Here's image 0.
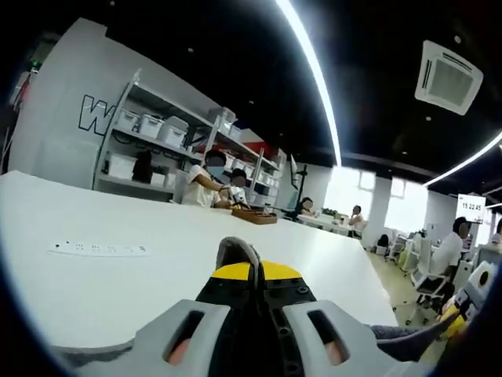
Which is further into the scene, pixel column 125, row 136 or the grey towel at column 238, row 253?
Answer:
pixel column 125, row 136
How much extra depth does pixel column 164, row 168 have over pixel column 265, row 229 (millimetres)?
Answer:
1209
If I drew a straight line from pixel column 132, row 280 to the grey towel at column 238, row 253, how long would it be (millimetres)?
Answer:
261
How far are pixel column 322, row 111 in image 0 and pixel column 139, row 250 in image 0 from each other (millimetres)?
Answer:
3418
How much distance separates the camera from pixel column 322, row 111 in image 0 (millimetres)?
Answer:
2827
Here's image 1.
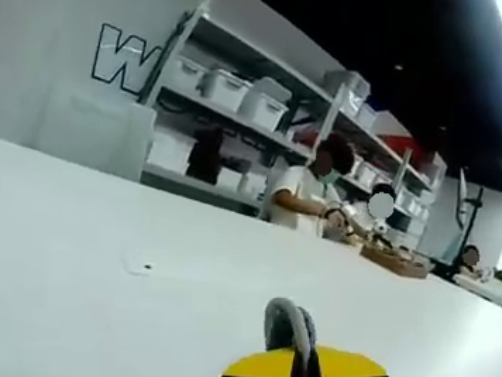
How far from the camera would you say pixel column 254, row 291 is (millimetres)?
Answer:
430
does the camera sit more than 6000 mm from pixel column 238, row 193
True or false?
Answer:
False
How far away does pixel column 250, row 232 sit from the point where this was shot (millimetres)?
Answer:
856
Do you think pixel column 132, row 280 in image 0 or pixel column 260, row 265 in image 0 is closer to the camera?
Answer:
pixel column 260, row 265 in image 0
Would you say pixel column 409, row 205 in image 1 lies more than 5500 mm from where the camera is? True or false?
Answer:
False
